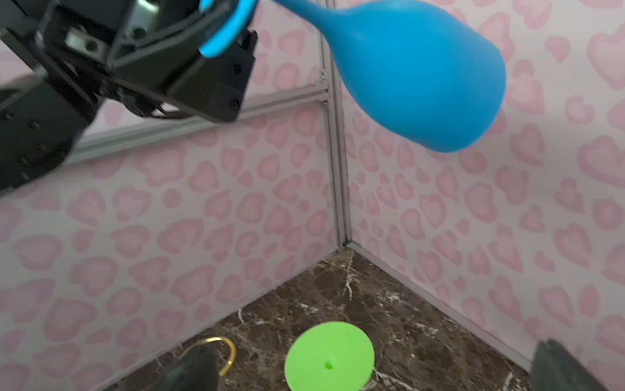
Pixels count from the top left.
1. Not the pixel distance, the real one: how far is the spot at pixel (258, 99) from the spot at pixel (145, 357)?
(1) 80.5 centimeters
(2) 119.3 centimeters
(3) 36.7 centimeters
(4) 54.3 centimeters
(4)
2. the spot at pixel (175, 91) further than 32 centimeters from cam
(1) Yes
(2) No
(2)
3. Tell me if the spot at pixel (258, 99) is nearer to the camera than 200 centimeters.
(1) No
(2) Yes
(2)
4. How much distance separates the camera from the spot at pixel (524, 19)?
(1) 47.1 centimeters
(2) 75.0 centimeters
(1)
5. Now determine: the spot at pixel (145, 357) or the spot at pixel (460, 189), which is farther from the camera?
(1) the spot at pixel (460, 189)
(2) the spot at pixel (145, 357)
(2)
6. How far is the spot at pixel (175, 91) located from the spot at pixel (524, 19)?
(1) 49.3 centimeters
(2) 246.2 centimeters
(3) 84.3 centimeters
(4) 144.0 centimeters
(1)
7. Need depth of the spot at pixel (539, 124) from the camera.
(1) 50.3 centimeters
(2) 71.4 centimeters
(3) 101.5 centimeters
(1)
